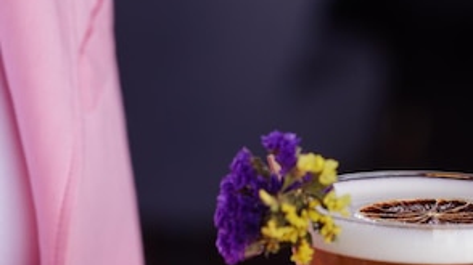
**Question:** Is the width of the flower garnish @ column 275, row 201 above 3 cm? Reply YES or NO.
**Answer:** YES

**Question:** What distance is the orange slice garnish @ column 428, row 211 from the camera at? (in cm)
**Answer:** 96.1 cm

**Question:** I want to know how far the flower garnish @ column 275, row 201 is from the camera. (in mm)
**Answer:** 902 mm

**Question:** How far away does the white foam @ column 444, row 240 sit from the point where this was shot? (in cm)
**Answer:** 92.6 cm

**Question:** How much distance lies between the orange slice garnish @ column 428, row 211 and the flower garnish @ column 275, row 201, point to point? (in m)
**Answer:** 0.081 m

